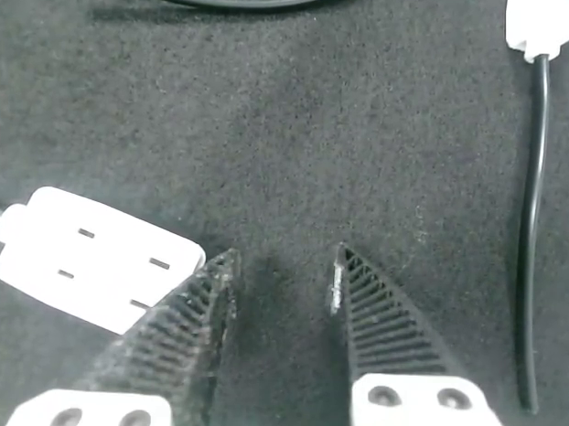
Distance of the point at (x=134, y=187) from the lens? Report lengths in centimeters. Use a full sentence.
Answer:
The distance from the camera to the point at (x=134, y=187) is 13.4 centimeters.
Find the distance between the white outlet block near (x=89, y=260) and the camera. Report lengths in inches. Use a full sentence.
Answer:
The white outlet block near (x=89, y=260) lies at roughly 4.5 inches from the camera.
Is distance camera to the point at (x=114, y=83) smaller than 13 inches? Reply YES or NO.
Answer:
YES
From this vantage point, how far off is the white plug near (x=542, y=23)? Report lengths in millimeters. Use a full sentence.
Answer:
In this image, the depth of the white plug near (x=542, y=23) is roughly 152 millimeters.
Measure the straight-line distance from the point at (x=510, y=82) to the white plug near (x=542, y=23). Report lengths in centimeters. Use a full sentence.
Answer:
Going straight from the point at (x=510, y=82) to the white plug near (x=542, y=23) covers 2.3 centimeters.
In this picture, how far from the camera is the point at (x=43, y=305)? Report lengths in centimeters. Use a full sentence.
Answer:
The distance from the camera to the point at (x=43, y=305) is 12.6 centimeters.
